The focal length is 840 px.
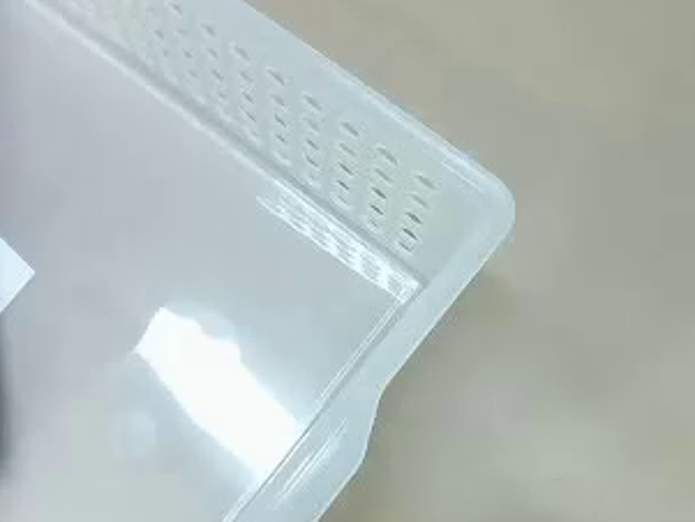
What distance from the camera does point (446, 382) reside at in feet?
0.84

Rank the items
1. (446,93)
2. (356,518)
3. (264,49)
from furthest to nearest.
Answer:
(446,93), (356,518), (264,49)

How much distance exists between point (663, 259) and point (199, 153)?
15.8 centimetres

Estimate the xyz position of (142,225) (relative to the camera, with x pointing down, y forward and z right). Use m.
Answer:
(-0.012, 0.267, -0.067)

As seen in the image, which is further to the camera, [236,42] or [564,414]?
[564,414]

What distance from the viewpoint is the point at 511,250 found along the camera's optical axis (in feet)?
0.87

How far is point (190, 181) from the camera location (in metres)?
0.27

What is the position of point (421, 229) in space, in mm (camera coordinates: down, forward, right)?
(-9, 232, 20)

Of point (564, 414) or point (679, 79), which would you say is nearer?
point (564, 414)

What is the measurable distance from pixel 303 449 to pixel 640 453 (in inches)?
4.21

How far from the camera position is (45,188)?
0.887 ft

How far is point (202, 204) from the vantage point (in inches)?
10.56

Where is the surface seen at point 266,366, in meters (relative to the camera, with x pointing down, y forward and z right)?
(0.032, 0.256, -0.025)

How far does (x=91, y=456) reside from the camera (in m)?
0.25

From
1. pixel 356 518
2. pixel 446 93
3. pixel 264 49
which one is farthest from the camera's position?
pixel 446 93

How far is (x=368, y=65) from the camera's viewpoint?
28.2cm

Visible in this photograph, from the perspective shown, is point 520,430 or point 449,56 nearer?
point 520,430

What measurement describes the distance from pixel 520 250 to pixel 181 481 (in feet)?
0.42

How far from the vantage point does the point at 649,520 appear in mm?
244

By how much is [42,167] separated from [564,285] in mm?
178

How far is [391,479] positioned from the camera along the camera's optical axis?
0.25 meters

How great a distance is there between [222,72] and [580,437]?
156mm

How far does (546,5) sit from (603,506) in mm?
176
